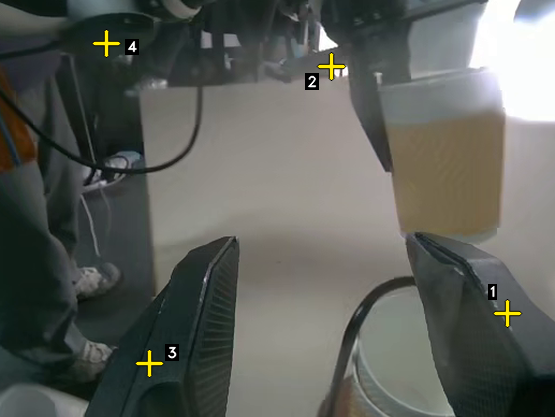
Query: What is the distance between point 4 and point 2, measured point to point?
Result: Looks like 15.7 centimetres.
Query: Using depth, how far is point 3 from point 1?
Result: roughly 5.5 centimetres
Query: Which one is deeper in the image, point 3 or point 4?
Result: Probably point 4.
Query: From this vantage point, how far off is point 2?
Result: About 25.5 centimetres from the camera.
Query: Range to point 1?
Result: About 6.4 centimetres from the camera.
